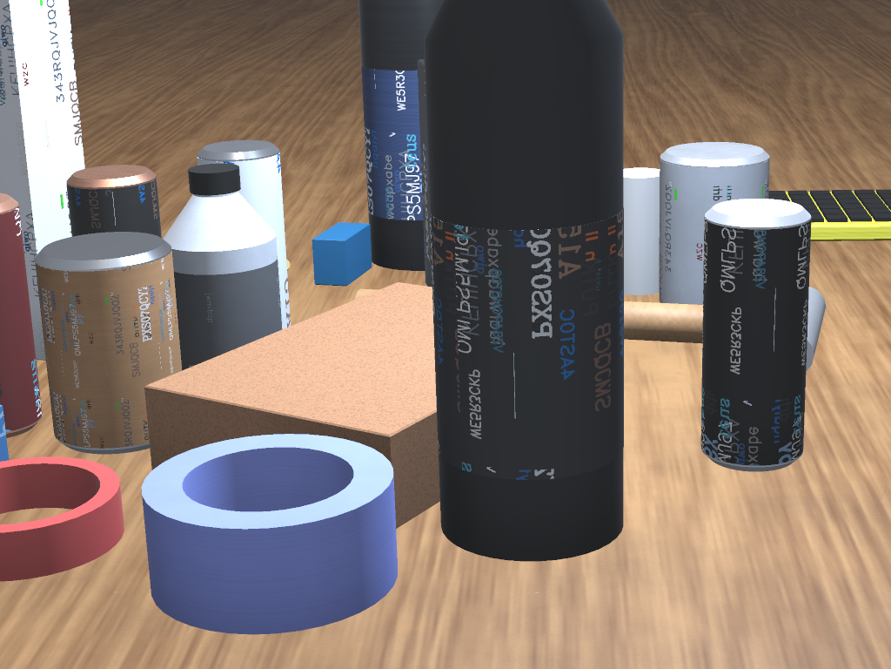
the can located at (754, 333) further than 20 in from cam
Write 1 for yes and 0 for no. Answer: 1
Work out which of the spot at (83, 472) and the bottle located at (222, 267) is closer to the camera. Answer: The spot at (83, 472).
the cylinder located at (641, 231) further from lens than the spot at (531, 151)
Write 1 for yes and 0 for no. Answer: 1
